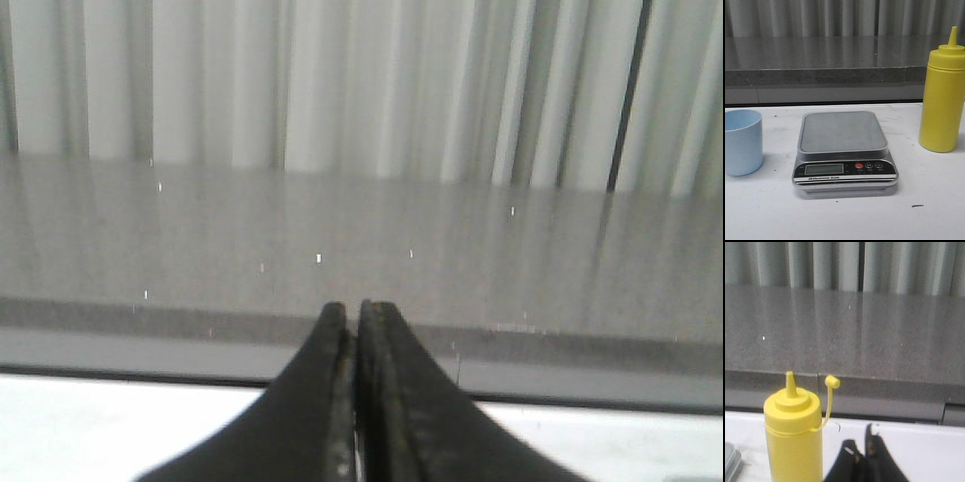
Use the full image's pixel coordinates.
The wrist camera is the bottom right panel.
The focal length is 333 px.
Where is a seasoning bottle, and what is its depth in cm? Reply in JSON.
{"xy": [795, 449], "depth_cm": 35.5}
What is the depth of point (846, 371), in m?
0.59
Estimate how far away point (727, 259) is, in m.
1.14
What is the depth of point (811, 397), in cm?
37.5
